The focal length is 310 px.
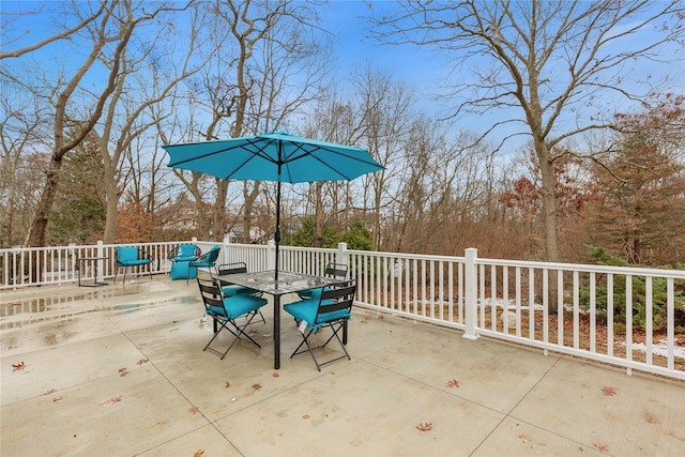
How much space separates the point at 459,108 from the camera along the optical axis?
24.7 ft

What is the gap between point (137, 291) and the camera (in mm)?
6520

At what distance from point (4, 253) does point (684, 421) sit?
34.4ft

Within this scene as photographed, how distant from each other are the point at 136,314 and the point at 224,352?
2426mm

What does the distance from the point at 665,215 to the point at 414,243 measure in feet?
21.8

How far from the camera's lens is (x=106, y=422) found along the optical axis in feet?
7.19

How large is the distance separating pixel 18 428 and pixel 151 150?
52.8 feet

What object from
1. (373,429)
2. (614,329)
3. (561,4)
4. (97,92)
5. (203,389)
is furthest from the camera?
(97,92)

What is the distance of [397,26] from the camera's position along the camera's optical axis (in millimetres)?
6770

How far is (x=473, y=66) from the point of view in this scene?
23.6 ft

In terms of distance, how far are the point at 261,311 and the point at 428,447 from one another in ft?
12.0

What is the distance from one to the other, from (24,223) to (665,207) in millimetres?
24131

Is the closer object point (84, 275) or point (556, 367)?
point (556, 367)

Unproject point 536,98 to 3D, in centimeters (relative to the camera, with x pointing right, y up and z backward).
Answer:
(447, 298, -725)

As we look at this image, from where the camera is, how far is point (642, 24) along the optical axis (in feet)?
19.2

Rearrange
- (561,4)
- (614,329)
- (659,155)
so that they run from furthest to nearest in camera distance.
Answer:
(659,155) → (561,4) → (614,329)

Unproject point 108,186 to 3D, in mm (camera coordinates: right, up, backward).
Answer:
(-8126, 1450, -10938)

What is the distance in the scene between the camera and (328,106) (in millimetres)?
10008

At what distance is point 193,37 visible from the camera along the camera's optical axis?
1071 centimetres

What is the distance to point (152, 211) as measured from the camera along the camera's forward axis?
16.2 meters

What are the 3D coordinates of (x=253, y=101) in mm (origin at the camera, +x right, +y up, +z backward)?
(-3076, 4384, -10836)

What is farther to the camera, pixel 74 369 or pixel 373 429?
pixel 74 369

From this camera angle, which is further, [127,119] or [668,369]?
[127,119]
